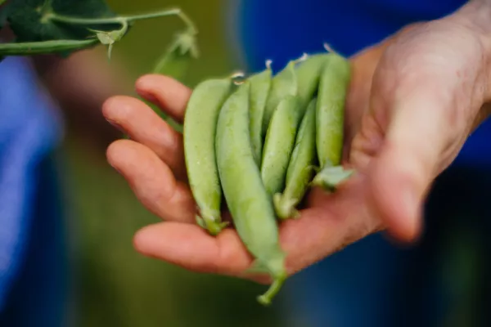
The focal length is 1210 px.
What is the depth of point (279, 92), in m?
0.517
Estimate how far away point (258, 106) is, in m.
0.507
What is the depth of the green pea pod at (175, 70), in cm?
54.4
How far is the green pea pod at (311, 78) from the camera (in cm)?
52.6
